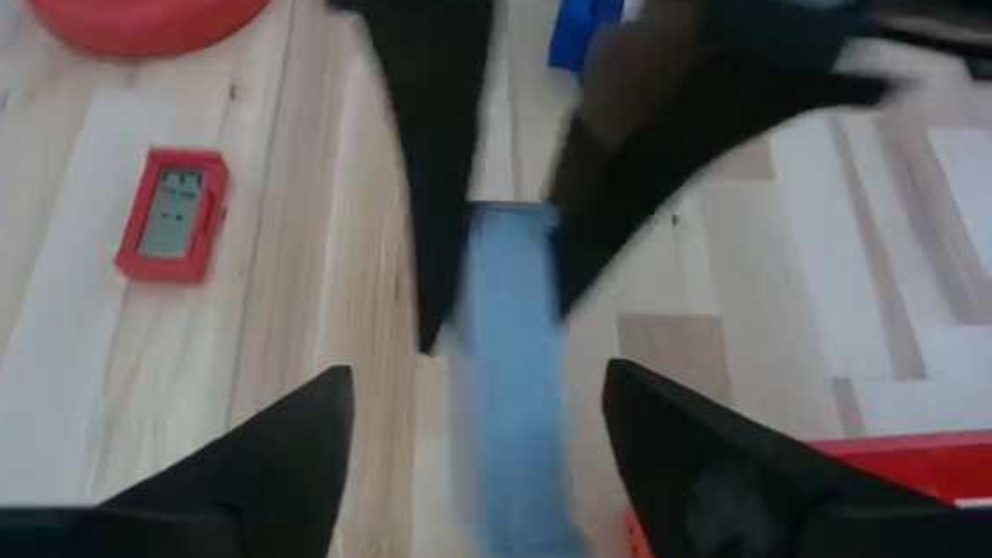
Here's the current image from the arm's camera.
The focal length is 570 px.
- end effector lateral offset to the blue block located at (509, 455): 0.2 centimeters right
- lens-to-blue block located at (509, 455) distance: 8.9 centimeters
